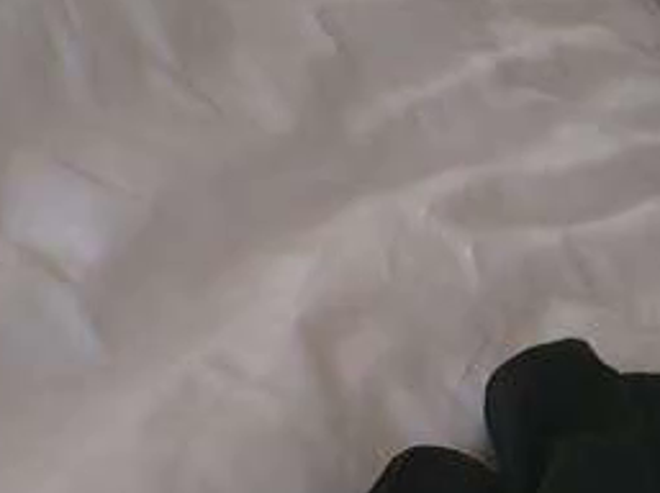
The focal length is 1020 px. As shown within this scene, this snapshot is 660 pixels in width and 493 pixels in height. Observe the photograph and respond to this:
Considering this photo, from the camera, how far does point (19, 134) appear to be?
289 millimetres

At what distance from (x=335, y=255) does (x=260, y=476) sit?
0.121 m

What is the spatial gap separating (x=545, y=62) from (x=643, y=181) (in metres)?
0.146

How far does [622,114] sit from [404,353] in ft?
1.691

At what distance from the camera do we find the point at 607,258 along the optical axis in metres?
0.516

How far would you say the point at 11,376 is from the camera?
0.768 ft

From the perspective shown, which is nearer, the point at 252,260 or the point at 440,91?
the point at 252,260

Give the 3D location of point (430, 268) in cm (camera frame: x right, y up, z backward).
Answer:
(3.7, -0.9, -38.2)

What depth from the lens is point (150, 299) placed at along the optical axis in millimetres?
287

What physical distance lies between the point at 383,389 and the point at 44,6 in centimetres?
16.3

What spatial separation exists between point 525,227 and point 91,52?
0.777 ft

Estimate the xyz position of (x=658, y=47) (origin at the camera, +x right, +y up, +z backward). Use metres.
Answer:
(0.344, 0.206, -1.094)

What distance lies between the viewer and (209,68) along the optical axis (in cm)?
41.2

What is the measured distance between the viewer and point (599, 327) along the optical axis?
442 millimetres

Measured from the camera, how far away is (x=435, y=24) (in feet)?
2.147

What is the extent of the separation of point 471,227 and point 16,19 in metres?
0.213

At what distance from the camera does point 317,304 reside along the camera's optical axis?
0.321m

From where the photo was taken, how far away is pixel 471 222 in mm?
448

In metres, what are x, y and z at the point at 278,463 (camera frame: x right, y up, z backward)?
(-0.013, -0.056, -0.255)
